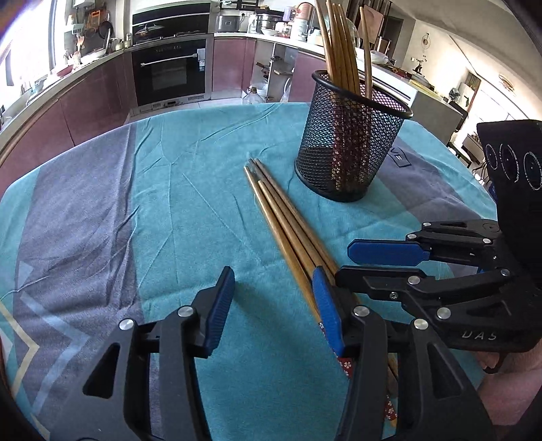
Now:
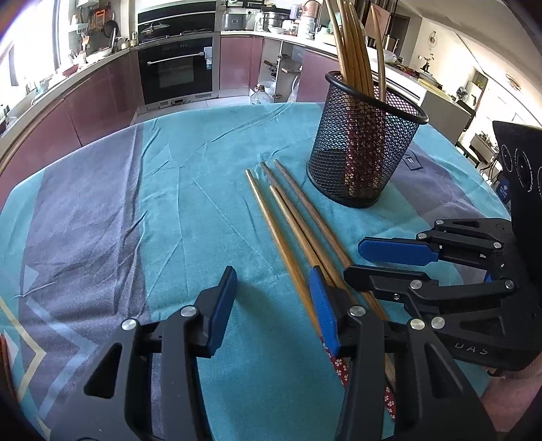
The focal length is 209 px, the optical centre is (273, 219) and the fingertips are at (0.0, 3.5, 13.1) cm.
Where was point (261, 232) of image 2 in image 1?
[249, 226]
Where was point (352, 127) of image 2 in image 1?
[338, 123]
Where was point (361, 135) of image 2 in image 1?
[347, 130]
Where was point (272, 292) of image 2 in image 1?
[260, 284]
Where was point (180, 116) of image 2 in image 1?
[172, 115]
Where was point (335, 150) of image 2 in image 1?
[322, 146]
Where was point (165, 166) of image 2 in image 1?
[157, 163]
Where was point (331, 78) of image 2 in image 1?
[317, 76]
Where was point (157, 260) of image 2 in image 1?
[148, 252]
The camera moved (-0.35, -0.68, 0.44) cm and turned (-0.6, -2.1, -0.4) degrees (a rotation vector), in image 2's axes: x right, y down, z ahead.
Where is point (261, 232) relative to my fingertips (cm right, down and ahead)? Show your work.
Match in image 1: (249, 226)
Lens distortion: small
Without the rotation = (249, 226) rotated by (0.6, 2.1, 0.4) degrees = (257, 224)
Shift in y = 224 - 232 = -8 px, too small to triangulate
Depth by eye ≈ 15.4 cm
Right of the camera = (x - centre x) × depth / focal length = (261 - 273) × 15.4 / 209 = -0.9 cm
Down from the camera = (y - centre y) × depth / focal length = (232 - 219) × 15.4 / 209 = 1.0 cm
Offset = (right, down, depth) - fingertips = (-0.9, 1.0, 15.4) - (0.0, 3.5, 13.1) = (-0.9, -2.5, 2.3) cm
Between the fingers? no
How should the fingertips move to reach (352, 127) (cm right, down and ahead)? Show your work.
Match in image 1: (338, 123)
Lens distortion: too large to triangulate
Depth by eye ≈ 13.5 cm
Right of the camera ≈ 5.8 cm
Down from the camera ≈ -6.8 cm
Offset = (right, down, depth) - fingertips = (5.8, -6.8, 13.5) - (0.0, 3.5, 13.1) = (5.8, -10.3, 0.4) cm
Between the fingers? no
